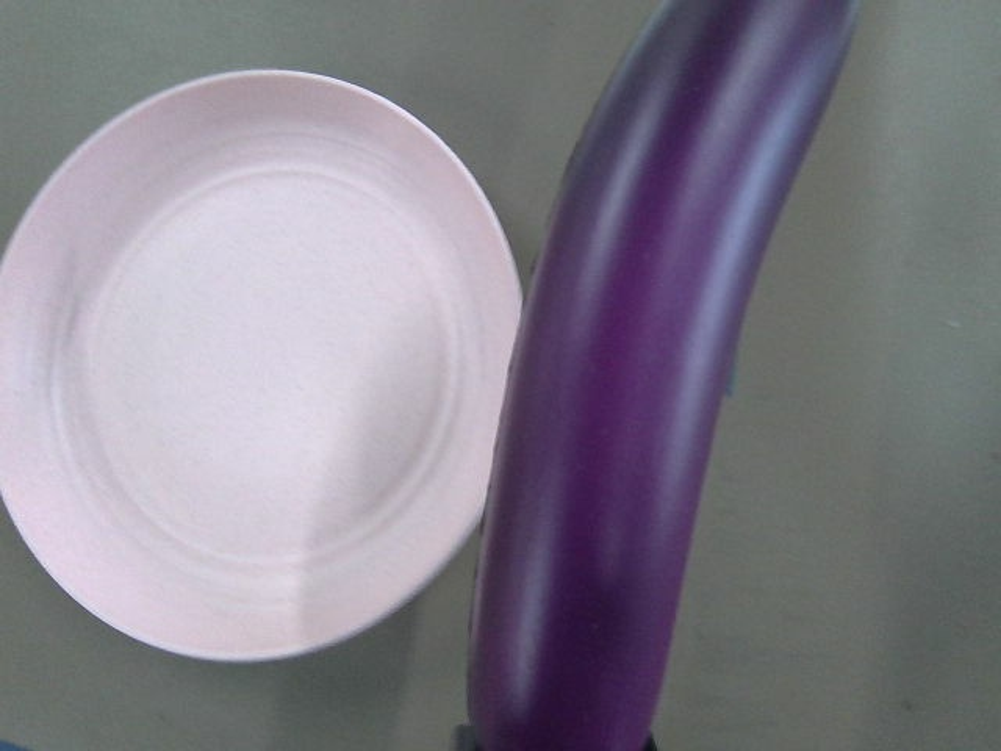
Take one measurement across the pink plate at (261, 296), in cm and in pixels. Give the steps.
True size ≈ 23.6 cm
Edge pixels: (260, 72), (260, 657)
Size in pixels = 657 − 72 = 585 px
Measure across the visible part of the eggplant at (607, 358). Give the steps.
True size ≈ 3.0 cm
Edge pixels: (520, 333), (721, 391)
Size in pixels = √((721 − 520)² + (391 − 333)²) = 209 px
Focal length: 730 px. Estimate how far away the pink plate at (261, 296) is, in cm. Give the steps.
Depth = focal length × true size ÷ size in pixels = 730 × 23.6 ÷ 585 = 29.4 cm
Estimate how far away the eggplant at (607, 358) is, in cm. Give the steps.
Depth = focal length × true size ÷ size in pixels = 730 × 3.0 ÷ 209 = 10.5 cm
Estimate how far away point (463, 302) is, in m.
0.291
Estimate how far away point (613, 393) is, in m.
0.100
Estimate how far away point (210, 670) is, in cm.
29.5
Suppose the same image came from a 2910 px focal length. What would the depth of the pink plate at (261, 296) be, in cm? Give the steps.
Depth = focal length × true size ÷ size in pixels = 2910 × 23.6 ÷ 585 = 117.4 cm
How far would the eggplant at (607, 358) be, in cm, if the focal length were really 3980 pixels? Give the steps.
Depth = focal length × true size ÷ size in pixels = 3980 × 3.0 ÷ 209 = 57.1 cm
